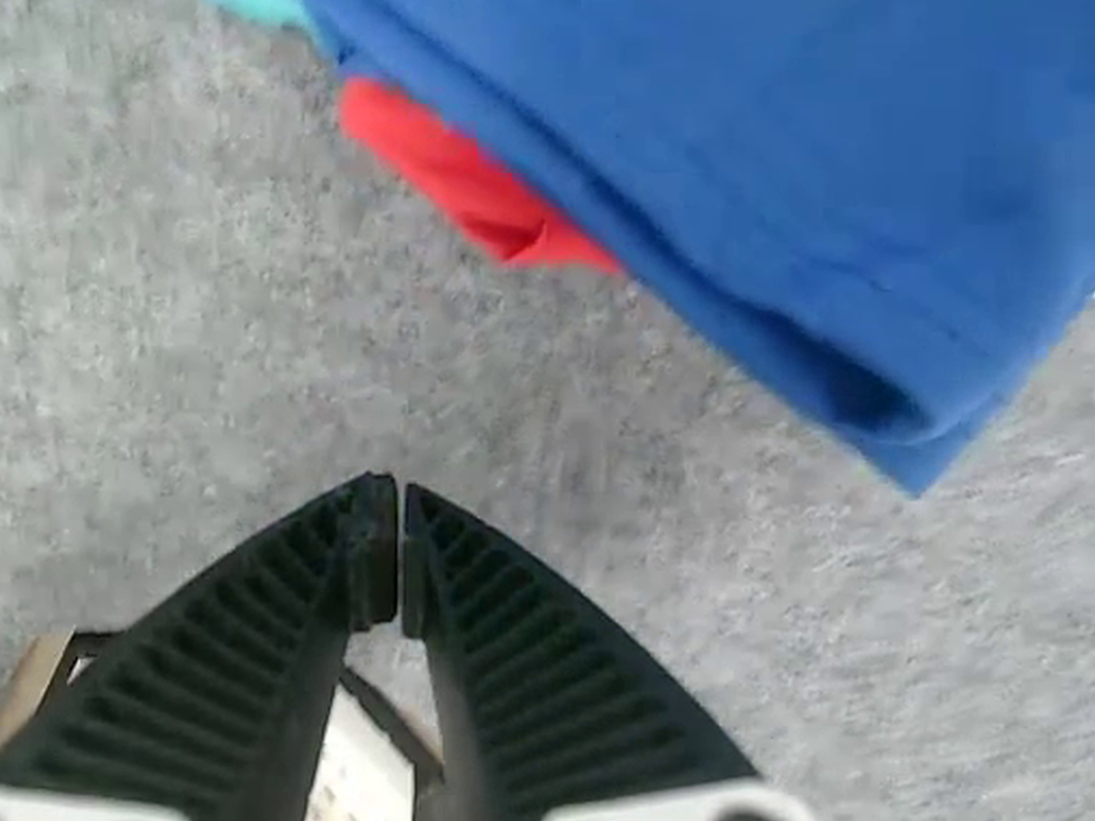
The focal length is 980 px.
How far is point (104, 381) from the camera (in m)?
0.229
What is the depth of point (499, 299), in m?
0.216
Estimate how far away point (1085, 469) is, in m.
0.230
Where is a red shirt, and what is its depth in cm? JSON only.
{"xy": [476, 191], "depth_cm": 17.0}
